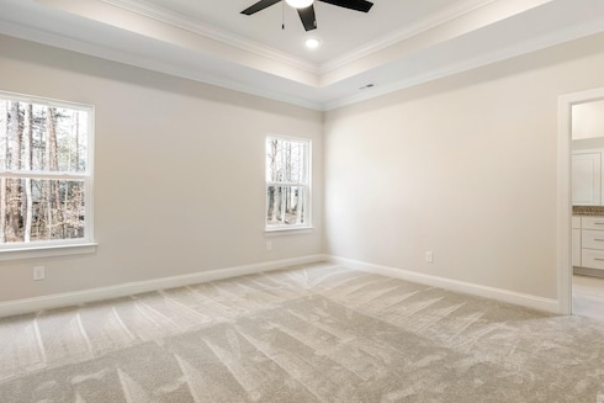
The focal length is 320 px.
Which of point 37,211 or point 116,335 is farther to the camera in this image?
point 37,211

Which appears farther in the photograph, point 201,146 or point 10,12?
point 201,146

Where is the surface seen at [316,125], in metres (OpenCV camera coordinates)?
(0.28, -1.33, 5.65)

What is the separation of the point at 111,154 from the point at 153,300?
1.68 meters

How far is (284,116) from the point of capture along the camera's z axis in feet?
17.2

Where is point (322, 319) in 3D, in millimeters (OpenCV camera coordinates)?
(205, 1104, 3002)

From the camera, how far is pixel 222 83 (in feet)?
15.0

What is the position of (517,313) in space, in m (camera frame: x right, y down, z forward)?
(2.11, 1.10, 2.99)

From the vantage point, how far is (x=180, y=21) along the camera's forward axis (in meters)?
3.58

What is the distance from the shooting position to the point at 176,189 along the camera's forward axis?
4246 mm

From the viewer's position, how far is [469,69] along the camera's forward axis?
12.1 feet

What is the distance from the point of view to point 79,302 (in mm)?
3630

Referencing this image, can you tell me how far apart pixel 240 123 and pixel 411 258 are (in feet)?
10.1

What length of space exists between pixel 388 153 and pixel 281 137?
5.68ft

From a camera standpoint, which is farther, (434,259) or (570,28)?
(434,259)

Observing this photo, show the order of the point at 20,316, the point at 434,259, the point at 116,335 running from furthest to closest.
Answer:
the point at 434,259, the point at 20,316, the point at 116,335

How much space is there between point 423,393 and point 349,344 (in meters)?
0.74

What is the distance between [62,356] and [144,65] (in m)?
3.11

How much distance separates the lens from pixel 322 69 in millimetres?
4678

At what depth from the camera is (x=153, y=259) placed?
4079mm

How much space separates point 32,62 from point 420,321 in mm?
4511

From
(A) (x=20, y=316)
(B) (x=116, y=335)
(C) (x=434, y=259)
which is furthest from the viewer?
(C) (x=434, y=259)

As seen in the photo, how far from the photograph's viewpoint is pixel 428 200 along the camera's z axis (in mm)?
4106
